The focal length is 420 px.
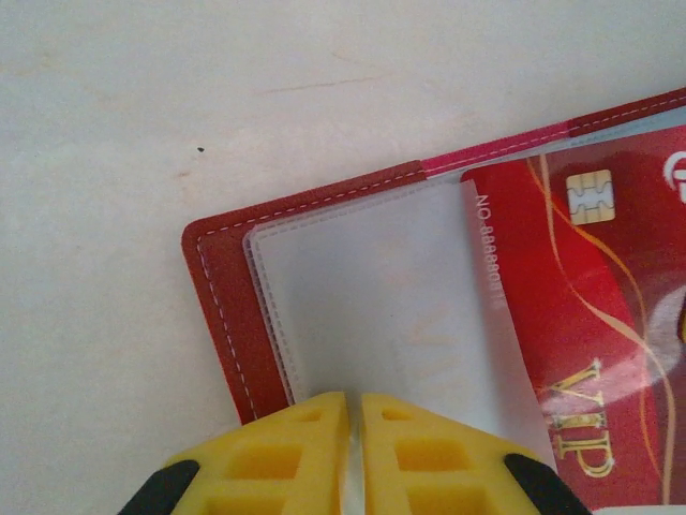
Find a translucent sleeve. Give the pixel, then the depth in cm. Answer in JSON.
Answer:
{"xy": [366, 279], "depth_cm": 9.7}

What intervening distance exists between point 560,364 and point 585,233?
1.21 inches

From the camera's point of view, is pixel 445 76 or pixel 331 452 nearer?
pixel 331 452

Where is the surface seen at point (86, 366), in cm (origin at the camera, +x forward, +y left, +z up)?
(9.2, 5.7, -2.4)

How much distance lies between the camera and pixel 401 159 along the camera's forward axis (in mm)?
105

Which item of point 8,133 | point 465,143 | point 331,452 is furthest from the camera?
point 465,143

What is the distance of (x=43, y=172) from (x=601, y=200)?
4.79 inches

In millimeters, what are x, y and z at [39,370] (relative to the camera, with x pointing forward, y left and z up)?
(90, 66, -25)

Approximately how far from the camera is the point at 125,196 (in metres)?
0.09

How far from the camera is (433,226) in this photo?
99mm

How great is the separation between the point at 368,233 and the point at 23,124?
7.7 centimetres

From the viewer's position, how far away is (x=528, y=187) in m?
0.10

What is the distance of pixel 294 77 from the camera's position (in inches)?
3.91

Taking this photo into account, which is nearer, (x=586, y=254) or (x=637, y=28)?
(x=586, y=254)

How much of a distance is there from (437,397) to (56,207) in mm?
96

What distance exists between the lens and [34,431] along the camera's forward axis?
0.09 metres

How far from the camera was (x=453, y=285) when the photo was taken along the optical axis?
0.327 feet

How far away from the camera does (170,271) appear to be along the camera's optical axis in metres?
0.10
